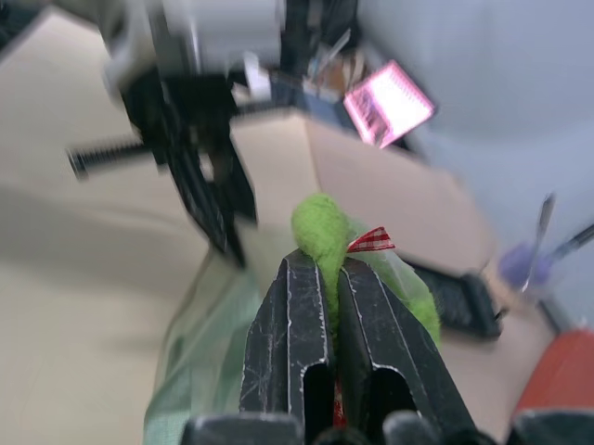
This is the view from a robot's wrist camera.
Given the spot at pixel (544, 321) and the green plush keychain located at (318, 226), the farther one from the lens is the spot at pixel (544, 321).
